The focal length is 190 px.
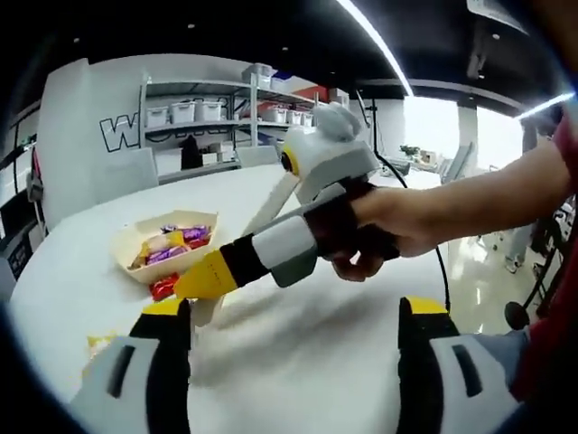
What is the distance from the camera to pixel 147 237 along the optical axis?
0.967ft

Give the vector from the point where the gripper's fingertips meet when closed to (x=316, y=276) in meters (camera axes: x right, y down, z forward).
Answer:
(0.031, 0.021, 0.098)

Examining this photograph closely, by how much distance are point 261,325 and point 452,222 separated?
0.622 ft

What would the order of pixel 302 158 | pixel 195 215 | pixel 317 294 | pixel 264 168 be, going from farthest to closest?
1. pixel 264 168
2. pixel 195 215
3. pixel 317 294
4. pixel 302 158

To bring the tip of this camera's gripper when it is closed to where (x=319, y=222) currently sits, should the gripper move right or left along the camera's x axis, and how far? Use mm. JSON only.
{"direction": "right", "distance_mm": 18}

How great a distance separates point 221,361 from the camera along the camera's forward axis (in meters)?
0.11

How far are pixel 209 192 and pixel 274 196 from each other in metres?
0.59

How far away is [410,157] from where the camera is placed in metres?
2.92

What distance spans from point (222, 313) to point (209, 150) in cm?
272.7

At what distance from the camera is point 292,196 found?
1.810ft

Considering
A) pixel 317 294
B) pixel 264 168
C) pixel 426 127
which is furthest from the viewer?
pixel 426 127

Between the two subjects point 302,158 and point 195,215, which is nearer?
point 302,158

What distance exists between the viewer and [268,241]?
0.338ft

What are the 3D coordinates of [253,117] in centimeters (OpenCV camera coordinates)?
(-52.5, -132.9, 225.2)

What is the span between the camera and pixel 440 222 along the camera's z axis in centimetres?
12.0

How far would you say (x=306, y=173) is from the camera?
14.3 cm

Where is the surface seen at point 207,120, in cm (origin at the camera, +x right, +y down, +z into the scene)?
(-99.6, -112.3, 185.7)

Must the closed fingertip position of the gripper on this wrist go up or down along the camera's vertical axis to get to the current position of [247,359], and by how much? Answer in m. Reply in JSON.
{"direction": "down", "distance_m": 0.063}

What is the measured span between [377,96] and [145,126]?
5.51m

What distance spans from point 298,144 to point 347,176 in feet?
0.16

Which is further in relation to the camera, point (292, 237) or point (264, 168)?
point (264, 168)

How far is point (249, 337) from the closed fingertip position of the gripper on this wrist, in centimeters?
6.7

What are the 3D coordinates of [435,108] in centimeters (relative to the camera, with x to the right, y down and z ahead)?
(369.1, -279.3, 327.4)

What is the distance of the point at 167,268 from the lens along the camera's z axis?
19.2 centimetres

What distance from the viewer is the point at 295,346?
5.23 inches

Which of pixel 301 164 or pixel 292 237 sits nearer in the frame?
pixel 292 237

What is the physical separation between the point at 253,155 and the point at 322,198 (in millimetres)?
1411
